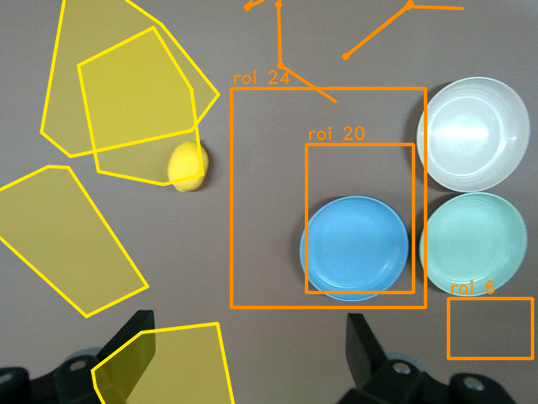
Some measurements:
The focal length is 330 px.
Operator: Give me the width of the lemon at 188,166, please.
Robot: approx. 6.4 cm
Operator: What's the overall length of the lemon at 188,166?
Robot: approx. 9.3 cm
